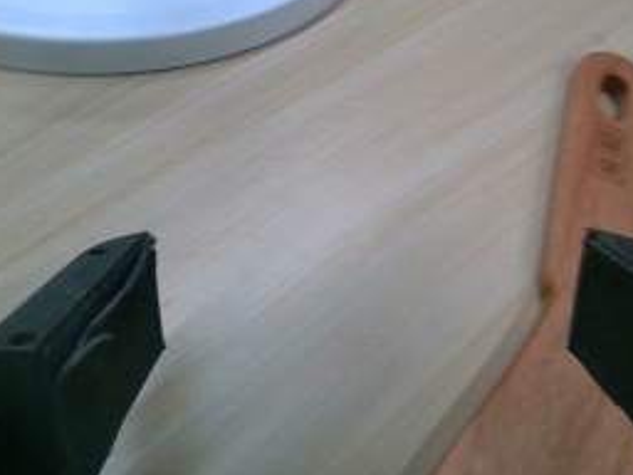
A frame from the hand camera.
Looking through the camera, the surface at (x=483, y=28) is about 18.5 centimeters away.
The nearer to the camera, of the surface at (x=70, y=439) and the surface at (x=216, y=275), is the surface at (x=70, y=439).
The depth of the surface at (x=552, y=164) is 16.4 centimeters.
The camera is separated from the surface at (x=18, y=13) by 14.2 centimeters.
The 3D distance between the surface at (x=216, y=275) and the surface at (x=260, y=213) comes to 2.1 centimeters.
